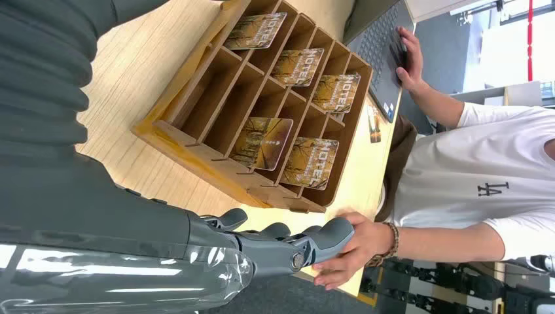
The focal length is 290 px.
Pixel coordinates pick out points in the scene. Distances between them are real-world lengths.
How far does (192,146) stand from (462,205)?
0.659 meters

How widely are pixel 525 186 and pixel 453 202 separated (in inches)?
5.39

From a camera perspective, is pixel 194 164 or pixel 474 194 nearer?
pixel 194 164

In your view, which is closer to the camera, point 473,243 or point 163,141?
point 163,141

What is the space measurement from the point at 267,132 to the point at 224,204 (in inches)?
4.69

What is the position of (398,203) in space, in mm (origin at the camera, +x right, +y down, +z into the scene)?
(316, 127, 765)

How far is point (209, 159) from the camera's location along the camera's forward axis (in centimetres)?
25.2

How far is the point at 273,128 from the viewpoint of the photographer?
26.5 centimetres

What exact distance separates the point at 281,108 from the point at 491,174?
601 mm

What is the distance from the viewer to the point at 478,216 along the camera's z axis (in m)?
0.648

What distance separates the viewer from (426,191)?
719 millimetres

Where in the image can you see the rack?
[197, 104]

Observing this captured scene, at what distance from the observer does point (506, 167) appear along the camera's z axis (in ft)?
2.064

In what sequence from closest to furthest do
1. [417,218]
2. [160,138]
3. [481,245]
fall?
1. [160,138]
2. [481,245]
3. [417,218]

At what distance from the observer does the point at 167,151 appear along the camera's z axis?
0.275 metres

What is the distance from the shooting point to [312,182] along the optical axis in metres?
0.258

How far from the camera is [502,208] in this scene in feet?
2.020

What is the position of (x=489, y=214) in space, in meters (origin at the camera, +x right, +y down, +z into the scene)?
(0.462, 0.128, 0.634)
